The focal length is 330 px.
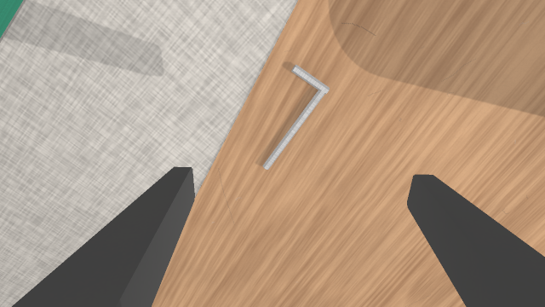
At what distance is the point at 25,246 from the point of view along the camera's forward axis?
0.706ft

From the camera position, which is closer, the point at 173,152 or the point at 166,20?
the point at 166,20

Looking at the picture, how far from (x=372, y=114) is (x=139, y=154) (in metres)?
0.132

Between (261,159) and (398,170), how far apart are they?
80mm

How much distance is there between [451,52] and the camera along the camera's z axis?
0.539 ft

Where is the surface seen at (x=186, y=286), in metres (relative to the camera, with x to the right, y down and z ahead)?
(-0.060, 0.092, 0.230)

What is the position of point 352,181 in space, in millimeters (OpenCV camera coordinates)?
(48, 16, 195)

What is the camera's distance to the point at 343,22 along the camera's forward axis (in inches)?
6.23

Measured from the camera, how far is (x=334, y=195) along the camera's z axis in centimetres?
19.9

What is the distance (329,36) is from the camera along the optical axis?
0.528 feet

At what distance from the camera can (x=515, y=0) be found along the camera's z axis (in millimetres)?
155

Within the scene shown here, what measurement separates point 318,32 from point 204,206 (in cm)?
11.9

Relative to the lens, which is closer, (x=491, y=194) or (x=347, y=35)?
(x=347, y=35)

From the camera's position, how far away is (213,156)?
0.619ft

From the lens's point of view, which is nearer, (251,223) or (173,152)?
(173,152)

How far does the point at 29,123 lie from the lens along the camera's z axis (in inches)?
7.07

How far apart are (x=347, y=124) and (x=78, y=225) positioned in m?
0.177
